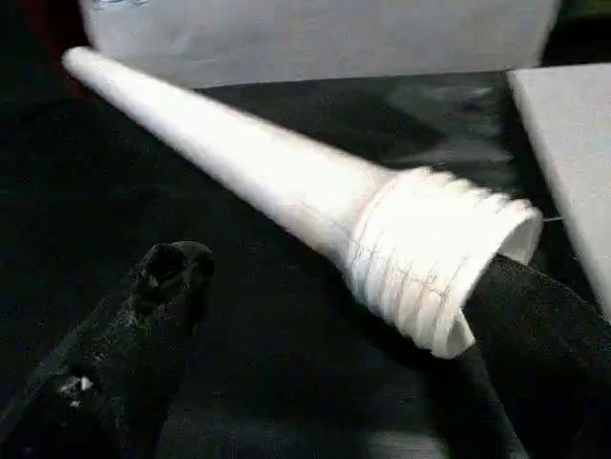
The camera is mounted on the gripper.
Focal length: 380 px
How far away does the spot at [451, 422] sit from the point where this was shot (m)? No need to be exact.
around 0.12 m
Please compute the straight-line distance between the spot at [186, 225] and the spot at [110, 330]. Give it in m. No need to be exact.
around 0.14 m
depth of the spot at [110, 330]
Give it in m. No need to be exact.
around 0.06 m
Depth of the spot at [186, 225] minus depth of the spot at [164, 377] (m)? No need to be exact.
around 0.13 m
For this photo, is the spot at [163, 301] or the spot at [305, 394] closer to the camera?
the spot at [163, 301]
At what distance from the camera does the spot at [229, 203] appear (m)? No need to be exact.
around 0.21 m
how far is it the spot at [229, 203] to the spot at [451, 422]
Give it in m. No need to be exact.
around 0.15 m
